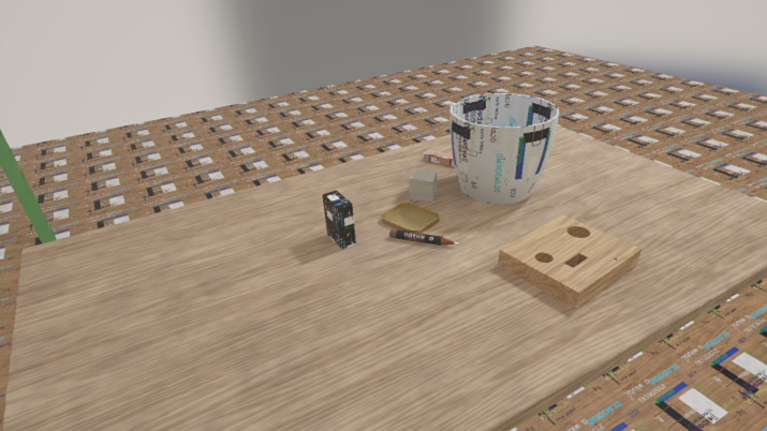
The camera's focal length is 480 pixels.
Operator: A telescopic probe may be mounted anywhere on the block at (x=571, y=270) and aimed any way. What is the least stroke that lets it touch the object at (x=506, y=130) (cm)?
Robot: 10.4
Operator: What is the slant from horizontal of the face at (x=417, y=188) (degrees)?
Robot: 90
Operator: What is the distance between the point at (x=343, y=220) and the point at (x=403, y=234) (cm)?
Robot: 11.3
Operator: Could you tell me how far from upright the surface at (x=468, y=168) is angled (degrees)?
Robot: 10
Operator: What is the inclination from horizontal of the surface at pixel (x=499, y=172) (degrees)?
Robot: 81
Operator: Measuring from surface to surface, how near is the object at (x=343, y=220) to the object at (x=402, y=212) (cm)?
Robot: 7.7
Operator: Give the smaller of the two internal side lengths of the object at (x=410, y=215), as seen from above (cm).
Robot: 7.8
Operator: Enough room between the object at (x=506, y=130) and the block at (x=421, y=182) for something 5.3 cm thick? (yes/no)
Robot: no
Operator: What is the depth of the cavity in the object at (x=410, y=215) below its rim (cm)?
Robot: 0.9
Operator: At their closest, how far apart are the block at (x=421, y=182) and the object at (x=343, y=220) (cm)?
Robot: 17.0
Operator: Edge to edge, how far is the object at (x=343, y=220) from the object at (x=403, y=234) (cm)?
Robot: 6.2
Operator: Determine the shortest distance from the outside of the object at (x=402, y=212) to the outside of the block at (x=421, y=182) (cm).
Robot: 2.6
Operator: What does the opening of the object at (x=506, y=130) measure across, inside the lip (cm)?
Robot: 19.8
